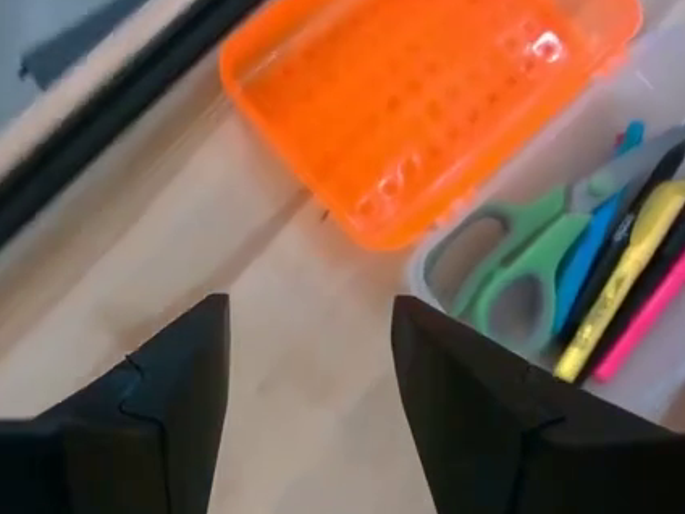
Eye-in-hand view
forward reach from the jaw tips to the blue pen at <585, 251>: 0.158 metres
the scissors at <546, 222> lateral offset from the fingertips: 0.133 metres right
remaining stroke from the fingertips to the scissors at <546, 222>: 0.161 metres
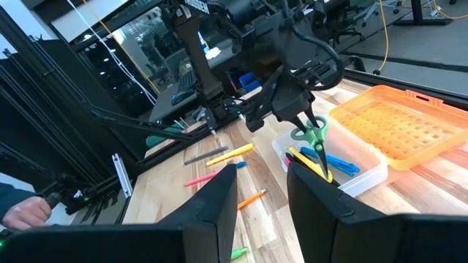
forward reach from the jaw tips to the scissors at <312, 136>: 0.299 metres
the scissors at <312, 136> lateral offset from the fingertips: 0.121 metres right
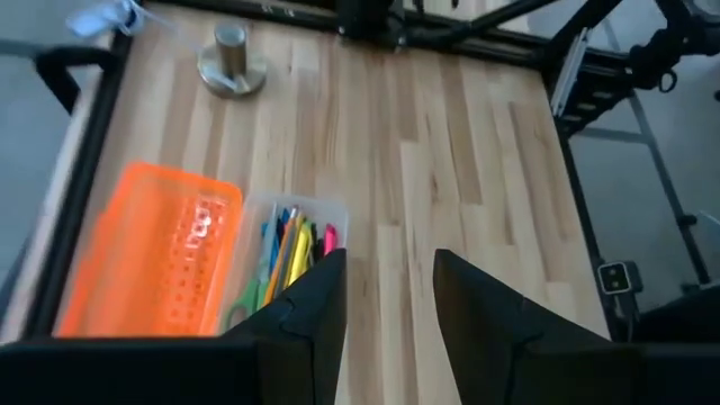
forward reach from the jaw tips to the pink pen at <331, 234>: 0.342 metres
the pink pen at <331, 234> lateral offset from the fingertips: 0.052 metres left
